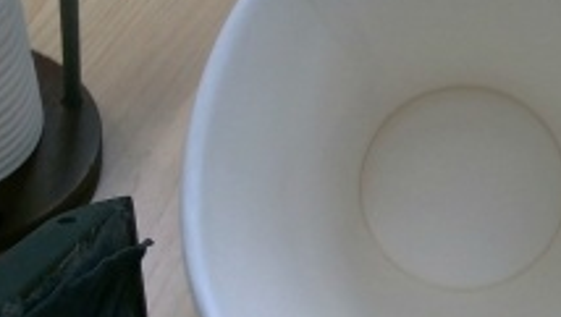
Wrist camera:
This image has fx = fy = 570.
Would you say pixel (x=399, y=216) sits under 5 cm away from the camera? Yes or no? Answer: no
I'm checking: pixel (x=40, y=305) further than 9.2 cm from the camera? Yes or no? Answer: no
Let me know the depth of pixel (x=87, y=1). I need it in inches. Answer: approximately 12.5 in
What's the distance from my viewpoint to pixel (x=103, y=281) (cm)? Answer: approximately 8.0 cm
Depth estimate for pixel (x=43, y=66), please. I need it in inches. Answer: approximately 10.5 in
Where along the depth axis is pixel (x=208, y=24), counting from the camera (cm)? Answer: approximately 32.8 cm
